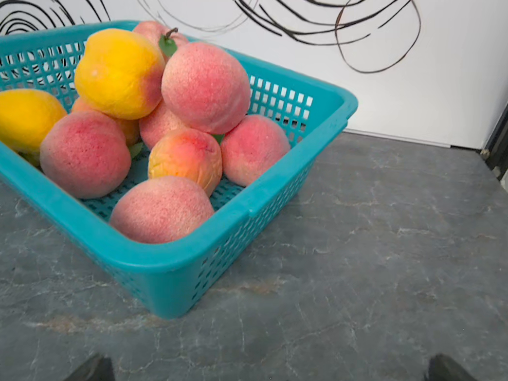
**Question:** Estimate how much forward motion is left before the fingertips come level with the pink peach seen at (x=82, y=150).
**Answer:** The pink peach seen at (x=82, y=150) is 17.8 centimetres ahead.

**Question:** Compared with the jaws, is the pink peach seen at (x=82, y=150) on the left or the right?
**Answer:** Left, I think.

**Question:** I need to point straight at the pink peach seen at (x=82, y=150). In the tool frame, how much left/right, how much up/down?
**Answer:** The sideways and vertical offset from the gripper's axis to the pink peach seen at (x=82, y=150) is 15.6 centimetres to the left and 3.1 centimetres down.

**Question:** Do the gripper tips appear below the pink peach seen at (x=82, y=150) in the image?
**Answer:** Yes.

